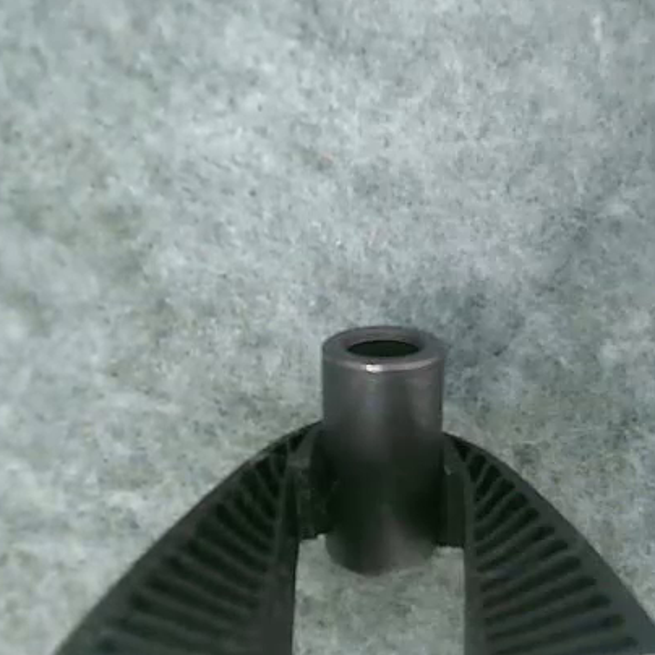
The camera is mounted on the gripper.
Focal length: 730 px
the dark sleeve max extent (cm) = 3.9
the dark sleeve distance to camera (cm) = 10.9
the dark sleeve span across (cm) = 1.8
